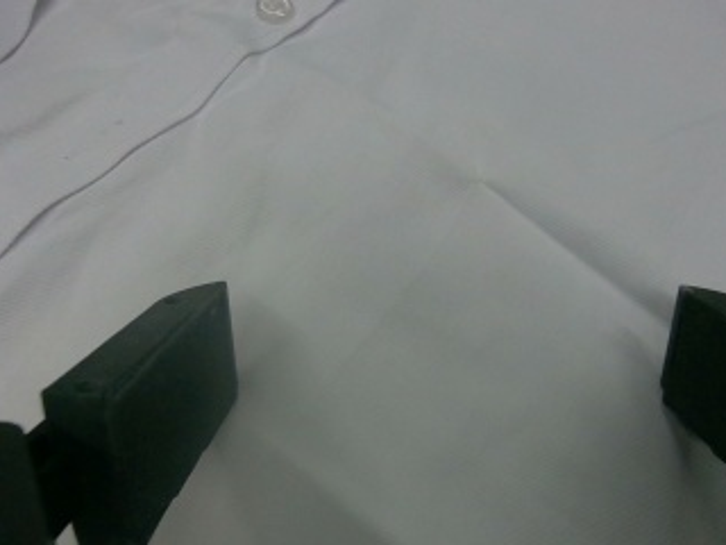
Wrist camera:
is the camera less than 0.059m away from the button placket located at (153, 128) no
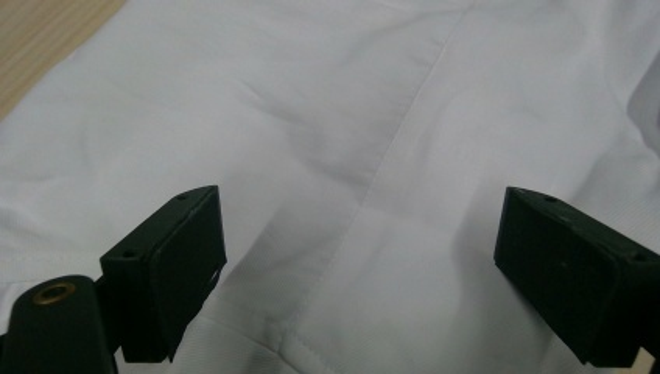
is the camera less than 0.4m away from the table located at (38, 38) yes
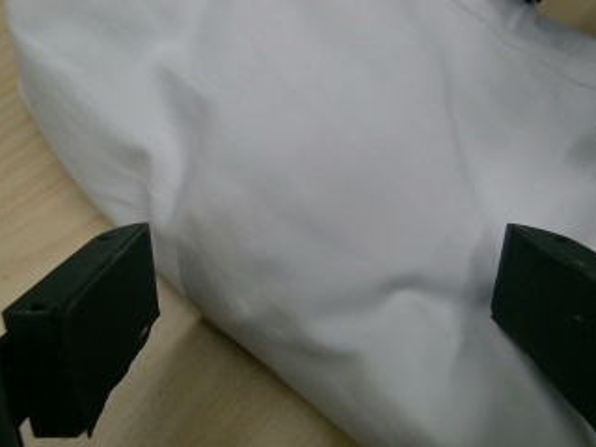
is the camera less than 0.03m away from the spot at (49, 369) no
